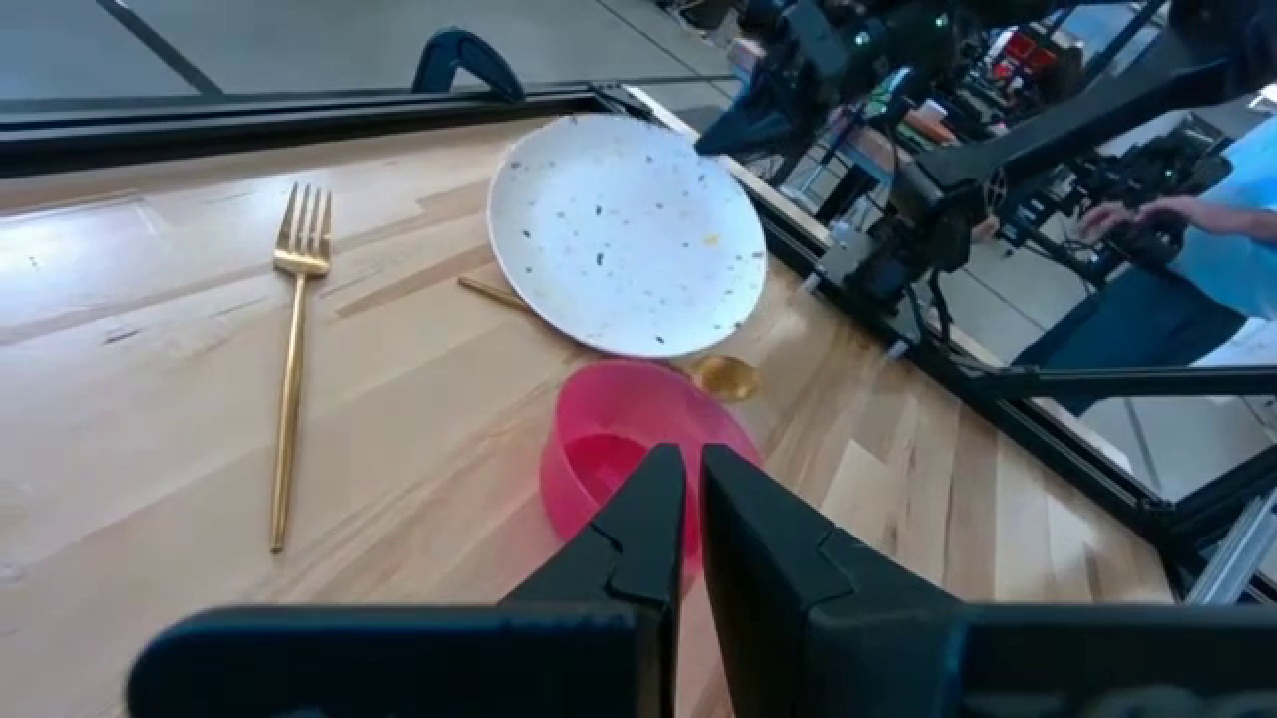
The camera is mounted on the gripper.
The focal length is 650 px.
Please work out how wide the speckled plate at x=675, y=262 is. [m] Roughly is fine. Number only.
0.21

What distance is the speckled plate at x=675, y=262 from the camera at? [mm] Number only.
492

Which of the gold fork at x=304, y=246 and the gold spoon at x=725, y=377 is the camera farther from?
gold spoon

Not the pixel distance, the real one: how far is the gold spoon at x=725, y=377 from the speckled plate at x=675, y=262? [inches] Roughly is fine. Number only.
4

